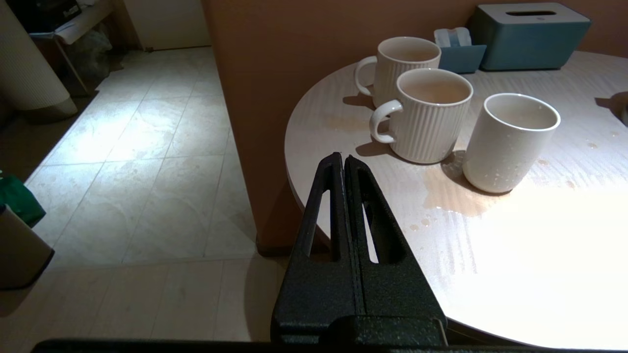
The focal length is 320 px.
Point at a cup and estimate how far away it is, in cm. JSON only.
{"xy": [496, 136], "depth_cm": 34.5}
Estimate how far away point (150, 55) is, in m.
2.550
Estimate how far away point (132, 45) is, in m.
2.642
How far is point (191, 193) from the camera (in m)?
1.443
